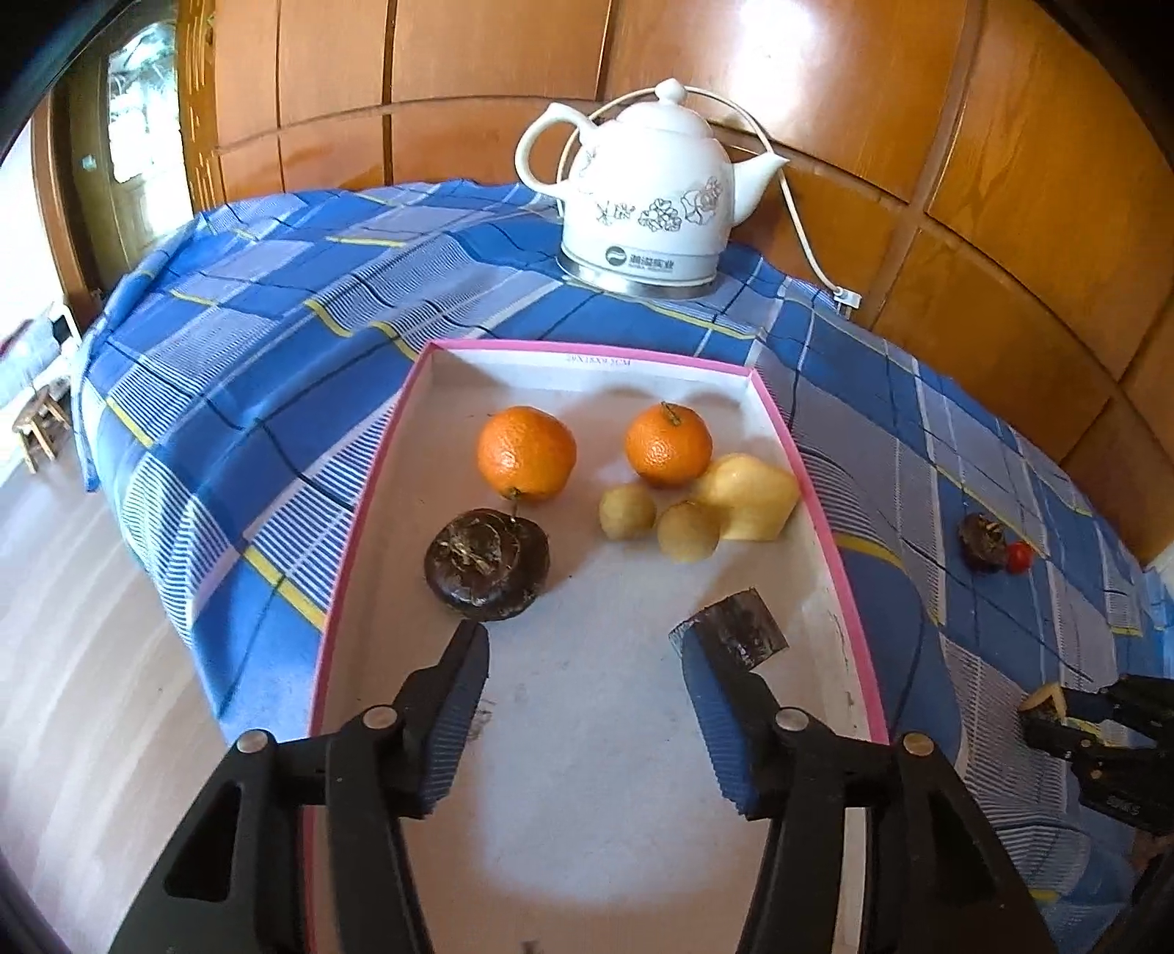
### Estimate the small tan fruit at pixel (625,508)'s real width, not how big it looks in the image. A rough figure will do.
I'd say 2 cm.

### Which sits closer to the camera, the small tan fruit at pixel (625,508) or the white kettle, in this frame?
The nearer one is the small tan fruit.

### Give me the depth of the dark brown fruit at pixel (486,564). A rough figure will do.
That's 15 cm.

